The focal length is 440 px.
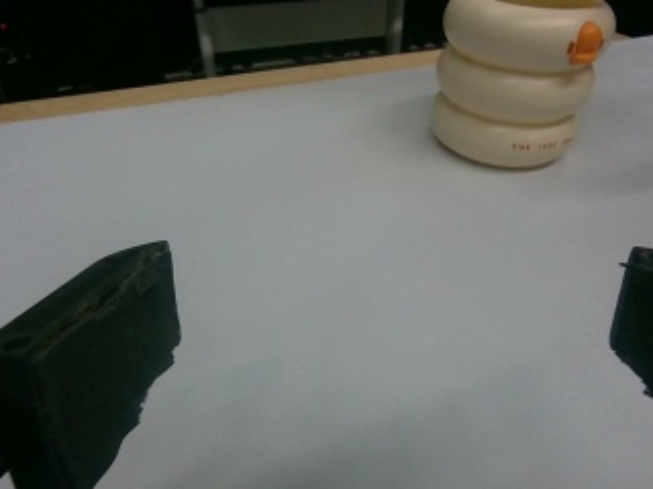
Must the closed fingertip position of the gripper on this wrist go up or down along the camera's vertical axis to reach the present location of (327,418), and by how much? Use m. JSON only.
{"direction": "down", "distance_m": 0.057}

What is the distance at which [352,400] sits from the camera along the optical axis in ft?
0.559

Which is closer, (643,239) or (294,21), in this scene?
(643,239)

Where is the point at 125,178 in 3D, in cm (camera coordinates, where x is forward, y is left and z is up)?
(29.0, 12.8, 4.2)

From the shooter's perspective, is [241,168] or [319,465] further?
[241,168]

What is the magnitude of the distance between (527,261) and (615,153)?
0.158m

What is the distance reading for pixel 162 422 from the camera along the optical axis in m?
0.165

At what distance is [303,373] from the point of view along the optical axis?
7.07 inches

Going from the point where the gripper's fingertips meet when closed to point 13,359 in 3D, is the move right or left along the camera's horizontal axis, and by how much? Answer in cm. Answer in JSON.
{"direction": "left", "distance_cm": 5.5}

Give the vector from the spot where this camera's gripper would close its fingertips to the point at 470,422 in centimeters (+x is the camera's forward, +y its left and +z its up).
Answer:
(4.9, -3.7, -5.9)

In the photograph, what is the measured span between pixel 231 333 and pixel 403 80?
1.050ft

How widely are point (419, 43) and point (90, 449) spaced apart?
7.514 feet

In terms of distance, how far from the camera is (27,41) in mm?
1585

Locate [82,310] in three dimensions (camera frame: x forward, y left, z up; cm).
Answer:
(6.7, 3.6, -1.0)

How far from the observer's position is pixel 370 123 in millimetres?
350

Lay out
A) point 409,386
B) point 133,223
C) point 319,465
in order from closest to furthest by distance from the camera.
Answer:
1. point 319,465
2. point 409,386
3. point 133,223

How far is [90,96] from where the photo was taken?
0.440m

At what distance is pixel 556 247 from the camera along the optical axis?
23.6cm

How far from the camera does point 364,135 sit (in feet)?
1.096

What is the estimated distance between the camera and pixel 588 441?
155 millimetres

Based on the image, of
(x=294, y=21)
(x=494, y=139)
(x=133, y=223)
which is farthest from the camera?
(x=294, y=21)

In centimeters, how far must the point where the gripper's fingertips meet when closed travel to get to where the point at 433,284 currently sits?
11.0

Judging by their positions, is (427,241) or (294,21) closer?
(427,241)

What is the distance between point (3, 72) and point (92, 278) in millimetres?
1505

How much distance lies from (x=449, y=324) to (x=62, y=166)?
267 mm

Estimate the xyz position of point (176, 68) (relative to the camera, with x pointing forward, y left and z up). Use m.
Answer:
(1.697, 0.562, 0.665)

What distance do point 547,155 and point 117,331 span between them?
29.2 centimetres
